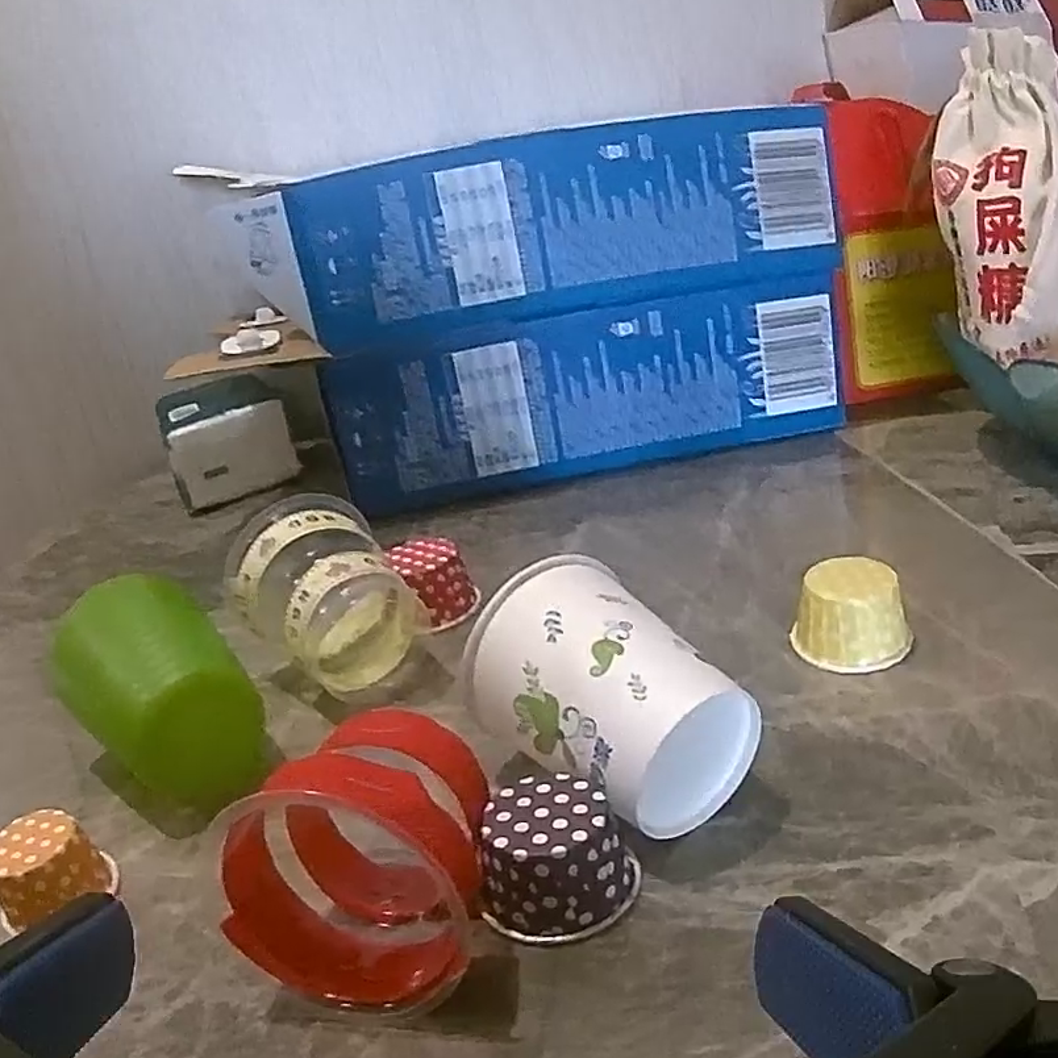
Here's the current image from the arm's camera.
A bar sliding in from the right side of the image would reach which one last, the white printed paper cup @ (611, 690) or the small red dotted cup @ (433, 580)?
the small red dotted cup
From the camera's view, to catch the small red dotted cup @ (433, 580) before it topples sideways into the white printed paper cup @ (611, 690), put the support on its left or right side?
right
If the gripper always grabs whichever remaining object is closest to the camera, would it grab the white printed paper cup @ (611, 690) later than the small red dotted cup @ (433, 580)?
no
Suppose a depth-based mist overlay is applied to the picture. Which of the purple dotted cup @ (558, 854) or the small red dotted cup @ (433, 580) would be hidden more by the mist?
the small red dotted cup
